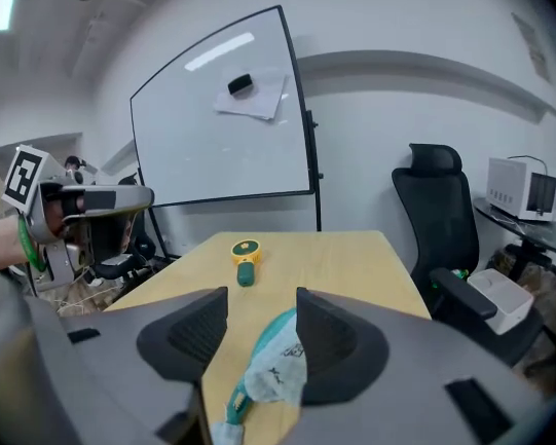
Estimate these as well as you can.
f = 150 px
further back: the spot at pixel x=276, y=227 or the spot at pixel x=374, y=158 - the spot at pixel x=276, y=227
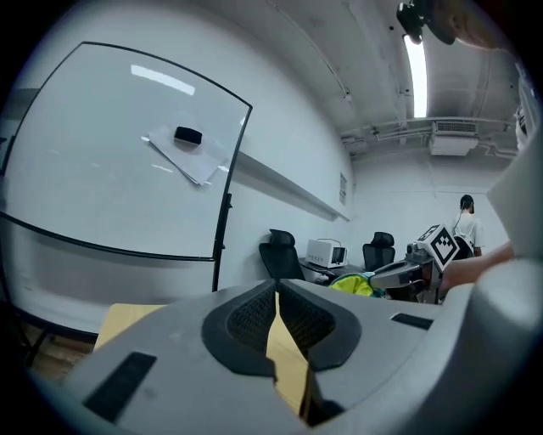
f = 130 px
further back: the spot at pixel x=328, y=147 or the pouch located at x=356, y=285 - the spot at pixel x=328, y=147
